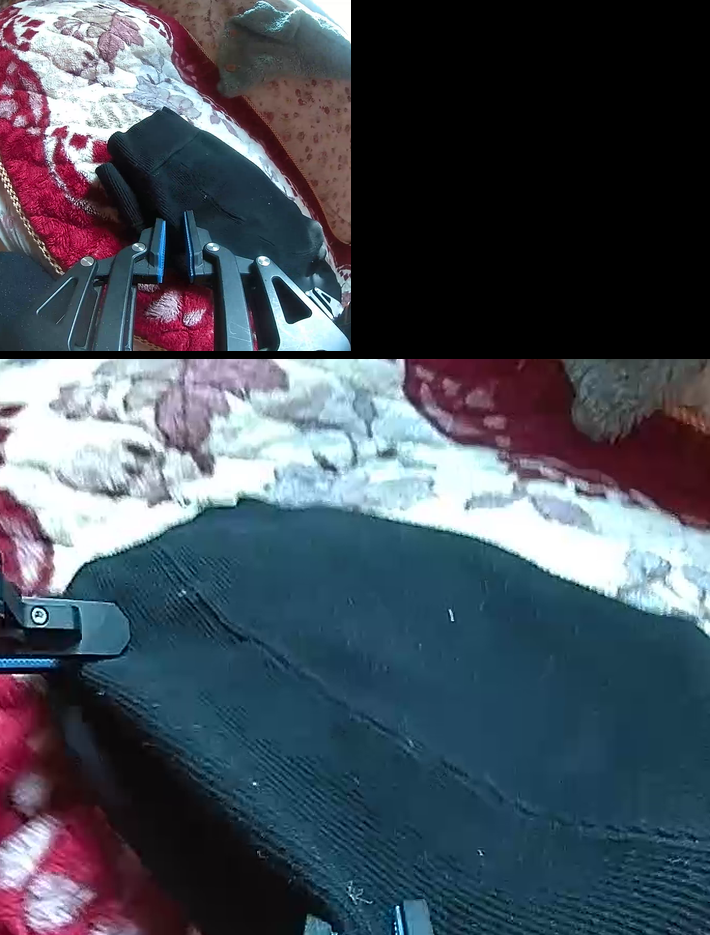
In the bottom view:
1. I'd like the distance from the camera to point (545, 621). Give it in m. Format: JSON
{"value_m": 0.172}
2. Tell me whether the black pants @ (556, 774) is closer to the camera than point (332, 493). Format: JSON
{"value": true}
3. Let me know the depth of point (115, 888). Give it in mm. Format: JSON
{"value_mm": 157}
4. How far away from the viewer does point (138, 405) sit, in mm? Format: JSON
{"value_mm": 421}
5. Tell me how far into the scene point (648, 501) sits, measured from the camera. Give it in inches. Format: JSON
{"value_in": 14.2}
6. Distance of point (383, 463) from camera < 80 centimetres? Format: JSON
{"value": true}
